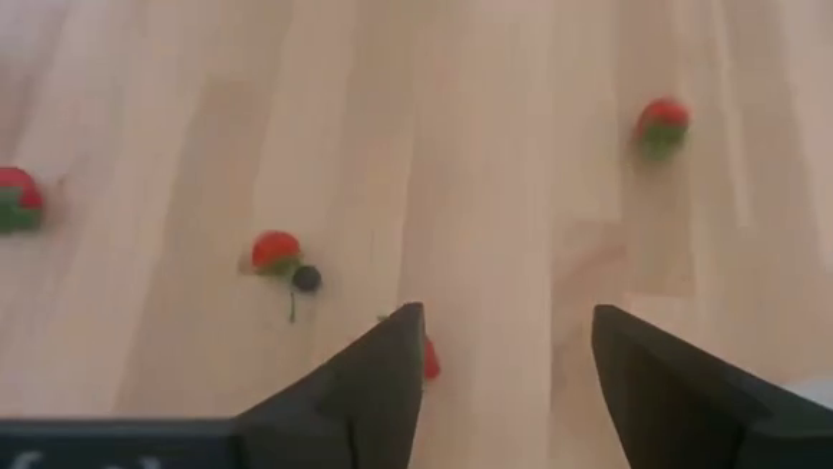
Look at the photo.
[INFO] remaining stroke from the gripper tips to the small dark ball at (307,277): 6.1 inches
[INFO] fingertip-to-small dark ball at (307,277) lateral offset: 3.9 inches to the left
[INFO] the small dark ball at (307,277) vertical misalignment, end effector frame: 2.0 inches down
